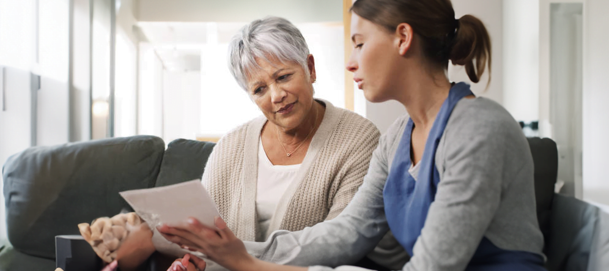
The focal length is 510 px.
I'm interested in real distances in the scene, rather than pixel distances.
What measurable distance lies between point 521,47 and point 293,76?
2.03ft

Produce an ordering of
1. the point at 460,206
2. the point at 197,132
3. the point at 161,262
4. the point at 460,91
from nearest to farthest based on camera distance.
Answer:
the point at 460,206 < the point at 460,91 < the point at 161,262 < the point at 197,132

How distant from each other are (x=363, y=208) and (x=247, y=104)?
2.96ft

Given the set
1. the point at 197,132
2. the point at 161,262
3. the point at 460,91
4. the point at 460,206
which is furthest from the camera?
the point at 197,132

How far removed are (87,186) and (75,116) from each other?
0.52 metres

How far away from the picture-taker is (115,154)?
1.63 meters

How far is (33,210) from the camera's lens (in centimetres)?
158

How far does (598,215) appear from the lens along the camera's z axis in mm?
942

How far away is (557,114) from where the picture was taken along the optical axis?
1.31 meters

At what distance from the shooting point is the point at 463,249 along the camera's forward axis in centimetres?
76

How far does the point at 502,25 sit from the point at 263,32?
68 centimetres

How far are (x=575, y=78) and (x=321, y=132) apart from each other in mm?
673

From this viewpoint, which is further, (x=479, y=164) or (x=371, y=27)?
(x=371, y=27)

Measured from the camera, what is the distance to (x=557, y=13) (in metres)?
1.27

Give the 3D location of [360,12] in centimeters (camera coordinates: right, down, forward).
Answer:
(11, -23, 95)

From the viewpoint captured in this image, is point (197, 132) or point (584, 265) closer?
point (584, 265)

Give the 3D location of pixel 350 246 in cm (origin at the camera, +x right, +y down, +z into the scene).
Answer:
(10, 23, 106)

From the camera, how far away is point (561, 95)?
4.23ft

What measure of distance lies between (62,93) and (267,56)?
105cm

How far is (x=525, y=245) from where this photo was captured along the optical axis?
83 cm

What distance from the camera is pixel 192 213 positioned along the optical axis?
2.96ft

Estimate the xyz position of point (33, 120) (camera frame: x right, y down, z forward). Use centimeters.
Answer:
(-95, -5, 186)
